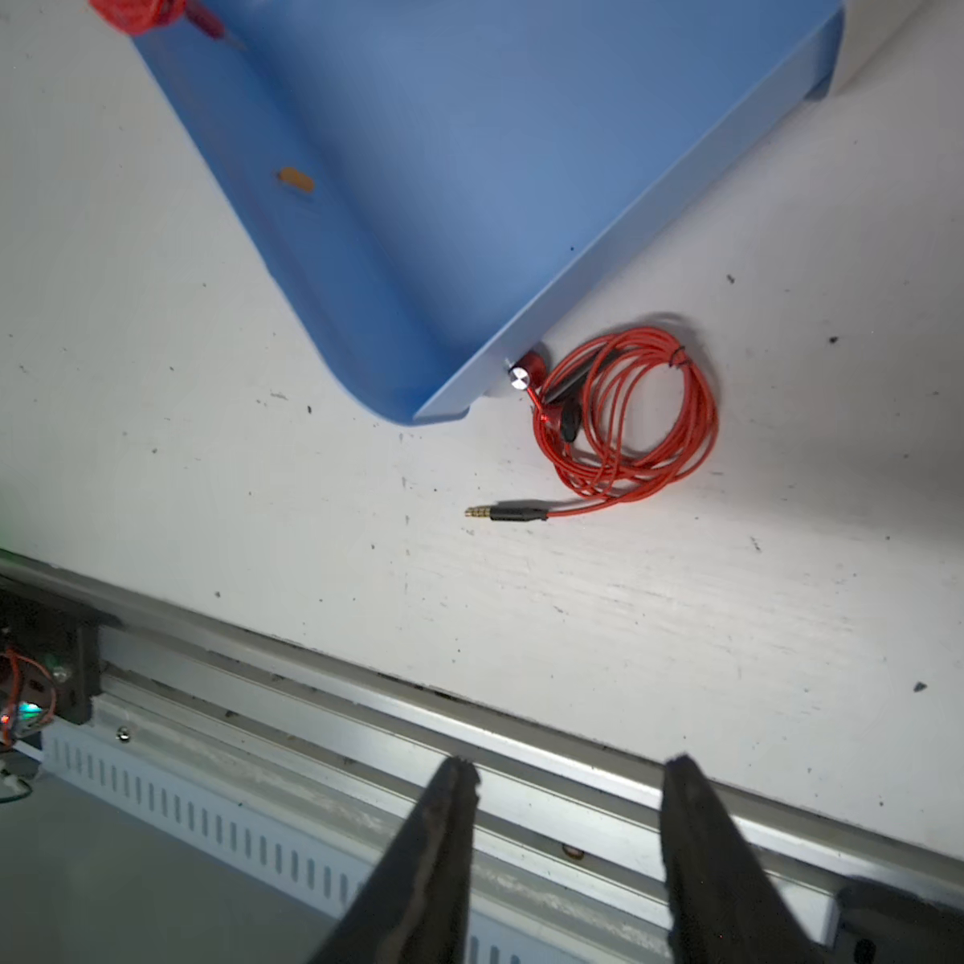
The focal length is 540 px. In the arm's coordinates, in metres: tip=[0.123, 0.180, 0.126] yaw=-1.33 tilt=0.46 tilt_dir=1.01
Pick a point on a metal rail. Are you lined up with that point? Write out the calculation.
Metal rail: at (366, 693)
Going straight down, the gripper lands at: (664, 577)
Offset right in the picture ≈ -0.142 m
Offset up in the picture ≈ -0.070 m
Picture right, in the arm's axes = (cos(yaw), sin(yaw)) = (cos(-1.33), sin(-1.33)) = (0.238, -0.971)
Picture up, in the arm's axes = (-sin(yaw), cos(yaw)) = (0.971, 0.238)
Move = offset right * picture right + offset up * picture up = -0.142 * (0.238, -0.971) + (-0.070) * (0.971, 0.238) = (-0.102, 0.121) m
Goal = tip + move = (0.123, 0.180) + (-0.102, 0.121) = (0.021, 0.301) m
Distance to move = sqrt((-0.102)^2 + 0.121^2) = 0.158 m
Lined up (within 0.02 m)? 0.158 >= 0.02, so no
